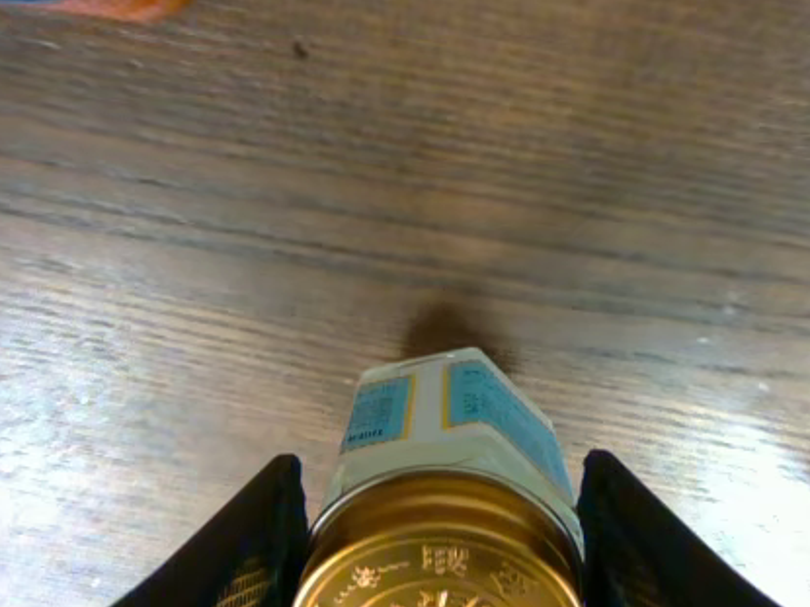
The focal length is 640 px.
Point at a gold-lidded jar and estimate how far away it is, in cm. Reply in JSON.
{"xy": [436, 541], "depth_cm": 7.2}
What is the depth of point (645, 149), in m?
0.12
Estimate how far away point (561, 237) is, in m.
0.12
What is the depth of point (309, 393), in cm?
13.8
